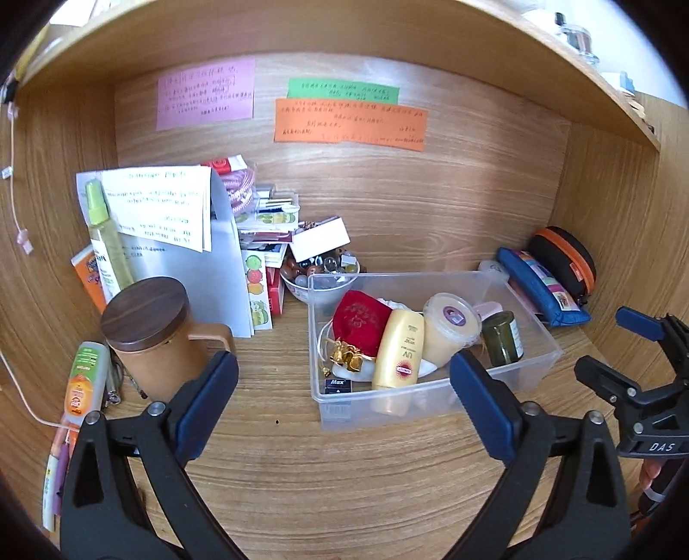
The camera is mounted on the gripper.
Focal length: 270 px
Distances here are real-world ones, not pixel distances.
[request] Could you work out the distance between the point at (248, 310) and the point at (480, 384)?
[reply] about 10.7 inches
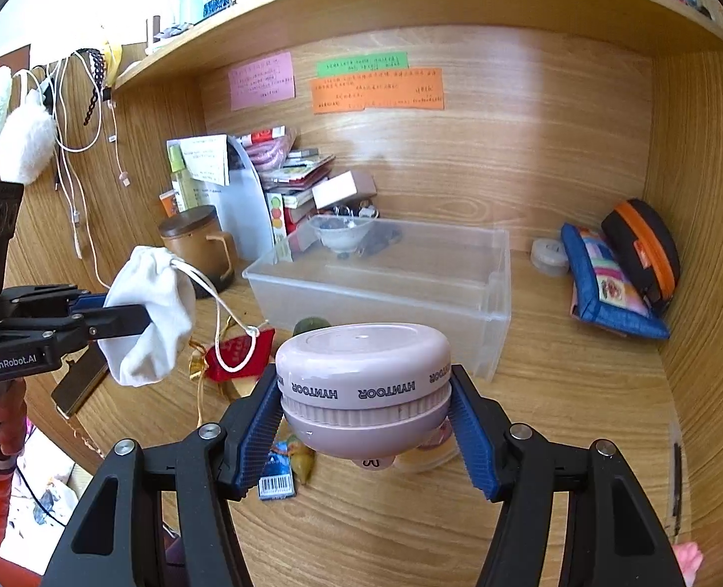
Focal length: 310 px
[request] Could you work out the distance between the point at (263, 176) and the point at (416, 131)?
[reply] about 9.1 inches
